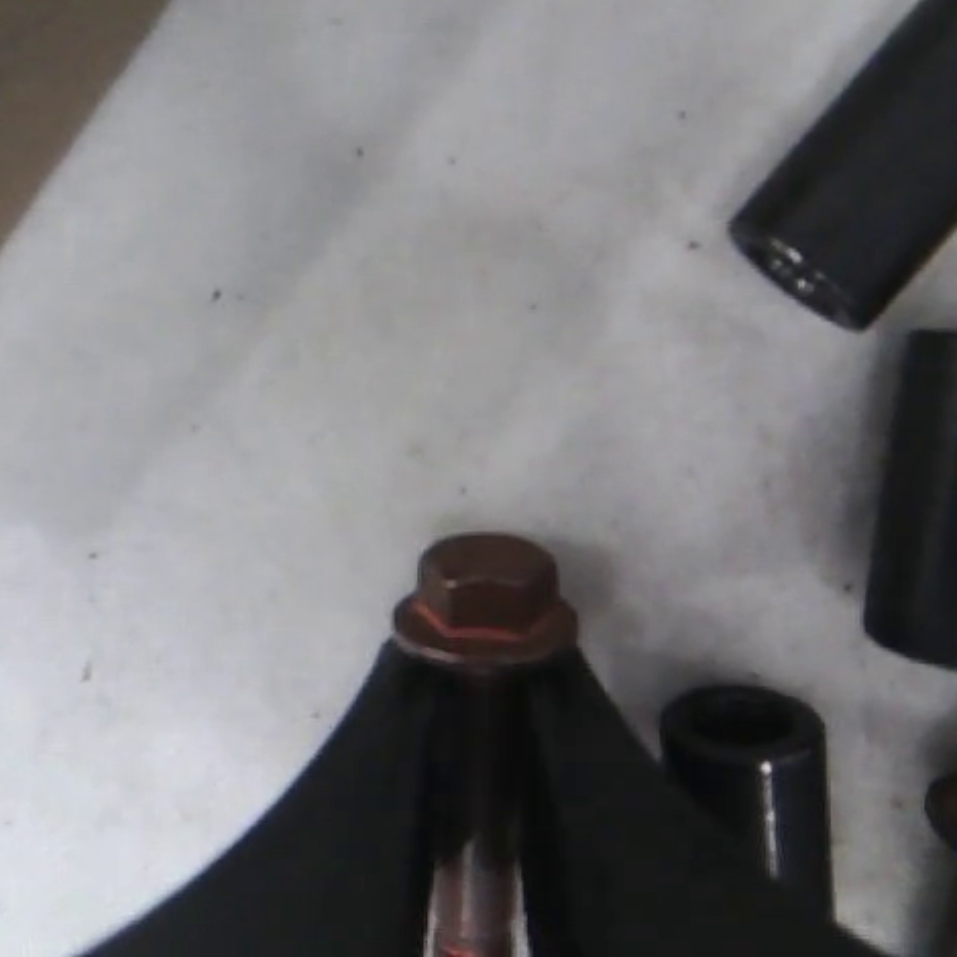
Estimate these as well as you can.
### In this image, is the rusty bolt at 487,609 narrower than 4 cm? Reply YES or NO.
YES

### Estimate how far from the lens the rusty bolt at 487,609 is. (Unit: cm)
10.4

